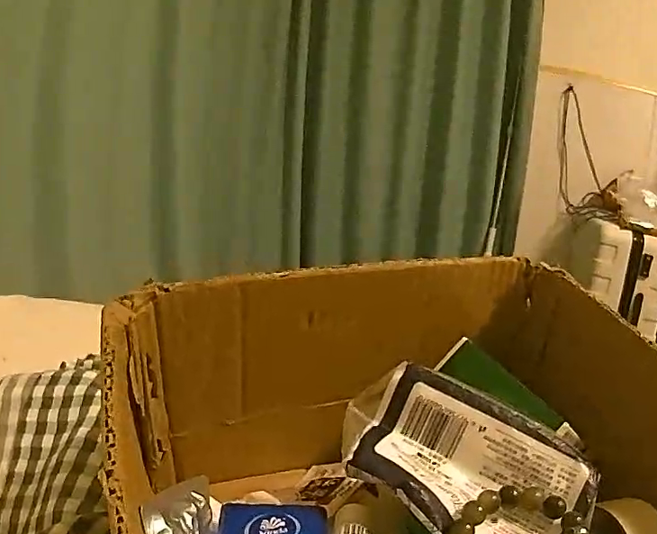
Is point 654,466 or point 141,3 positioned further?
point 141,3

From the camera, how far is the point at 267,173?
2139 millimetres

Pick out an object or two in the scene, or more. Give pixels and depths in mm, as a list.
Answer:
- torn cardboard box [257,344]: 306 mm
- dark barcoded packet [472,454]: 255 mm
- tape roll [638,527]: 222 mm

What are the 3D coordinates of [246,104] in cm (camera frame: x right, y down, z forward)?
(-29.2, -58.6, 190.5)

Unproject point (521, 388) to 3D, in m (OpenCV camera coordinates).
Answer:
(0.107, 0.065, 0.289)

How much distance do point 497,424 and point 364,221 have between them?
1993 mm

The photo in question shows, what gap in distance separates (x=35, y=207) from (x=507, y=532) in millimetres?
1021

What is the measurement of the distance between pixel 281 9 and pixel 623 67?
127.1cm

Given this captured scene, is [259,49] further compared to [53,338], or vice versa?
[259,49]

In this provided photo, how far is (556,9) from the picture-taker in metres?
1.833

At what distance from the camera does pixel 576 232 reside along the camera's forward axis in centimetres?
184.5

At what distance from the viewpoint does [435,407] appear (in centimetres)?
26.7

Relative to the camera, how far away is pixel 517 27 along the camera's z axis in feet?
6.214

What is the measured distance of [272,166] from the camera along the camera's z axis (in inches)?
84.87

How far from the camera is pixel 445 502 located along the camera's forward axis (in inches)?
8.93

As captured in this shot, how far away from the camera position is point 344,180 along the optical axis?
7.356ft

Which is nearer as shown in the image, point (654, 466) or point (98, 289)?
point (654, 466)

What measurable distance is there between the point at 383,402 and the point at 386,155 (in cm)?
196.4
